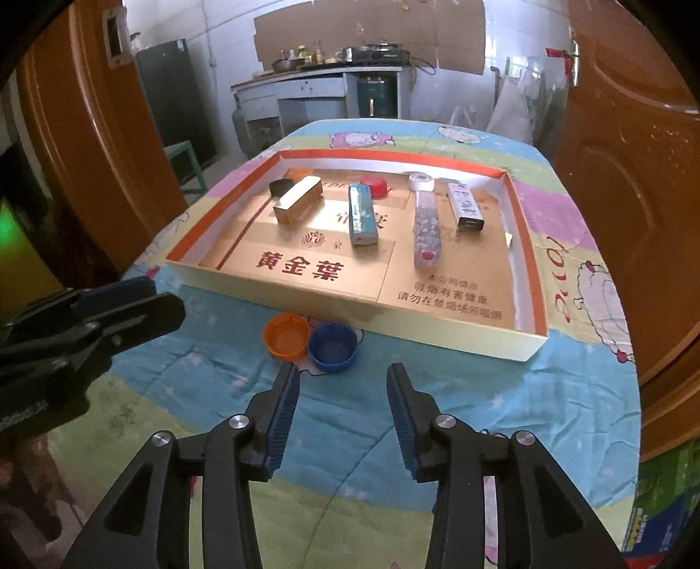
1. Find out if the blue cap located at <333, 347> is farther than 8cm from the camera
yes
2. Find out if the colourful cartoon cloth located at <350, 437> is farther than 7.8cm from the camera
yes
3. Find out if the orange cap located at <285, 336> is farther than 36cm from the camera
no
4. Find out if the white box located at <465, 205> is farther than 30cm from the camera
no
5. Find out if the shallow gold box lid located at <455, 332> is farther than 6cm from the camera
yes
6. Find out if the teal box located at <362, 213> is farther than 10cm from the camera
yes
